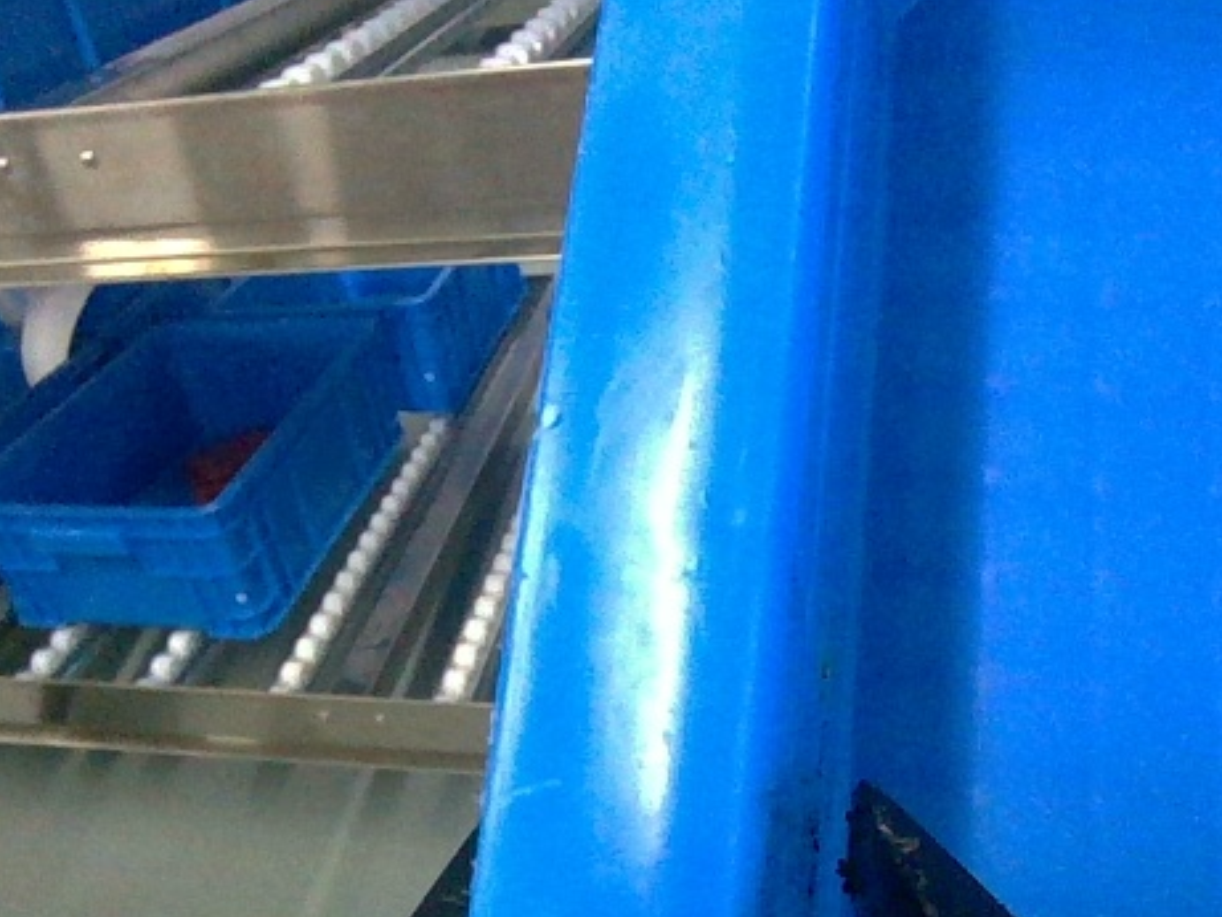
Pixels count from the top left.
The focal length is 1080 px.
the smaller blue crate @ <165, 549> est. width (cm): 47.3
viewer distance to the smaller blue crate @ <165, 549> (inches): 39.9
